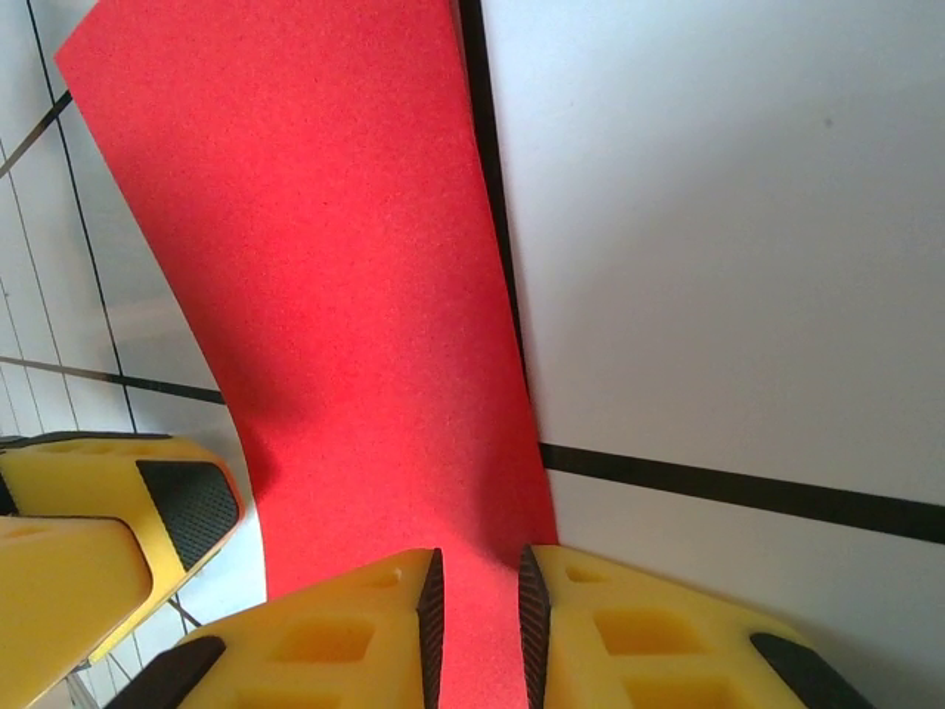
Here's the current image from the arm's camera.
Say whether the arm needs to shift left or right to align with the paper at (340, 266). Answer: Left
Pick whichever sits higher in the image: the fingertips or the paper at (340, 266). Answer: The paper at (340, 266)
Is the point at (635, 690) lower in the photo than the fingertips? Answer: Yes
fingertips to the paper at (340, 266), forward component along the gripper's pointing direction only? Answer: 3.7 cm
